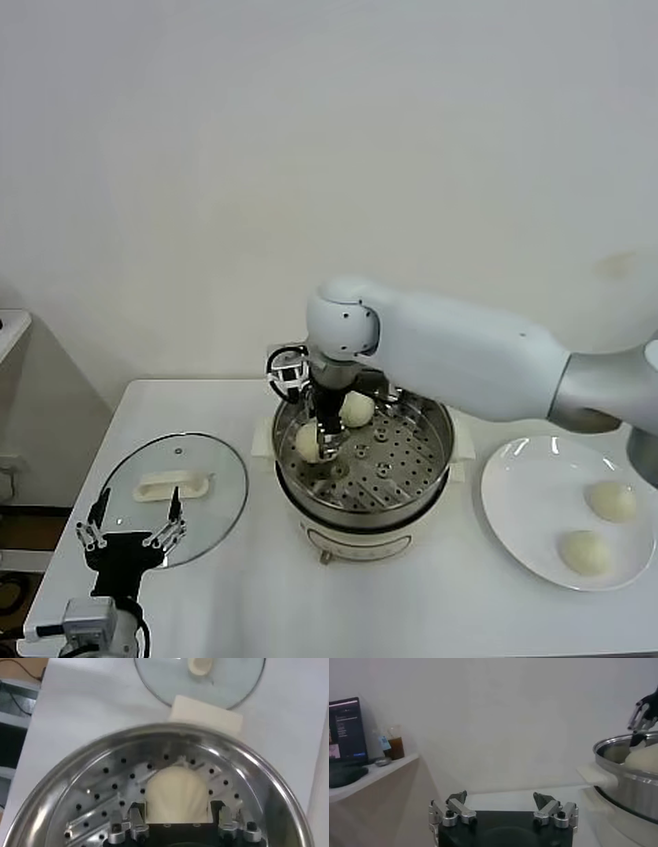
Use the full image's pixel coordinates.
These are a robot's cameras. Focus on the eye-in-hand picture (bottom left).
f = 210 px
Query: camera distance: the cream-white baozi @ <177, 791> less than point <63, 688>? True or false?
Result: True
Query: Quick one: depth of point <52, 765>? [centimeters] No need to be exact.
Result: About 39cm from the camera.
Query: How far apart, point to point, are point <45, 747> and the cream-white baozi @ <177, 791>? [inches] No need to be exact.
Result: Somewhere around 12in.
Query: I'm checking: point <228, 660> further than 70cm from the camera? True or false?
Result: False
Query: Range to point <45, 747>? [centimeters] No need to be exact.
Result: Close to 40cm.
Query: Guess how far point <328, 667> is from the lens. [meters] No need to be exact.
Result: 0.45m or so.
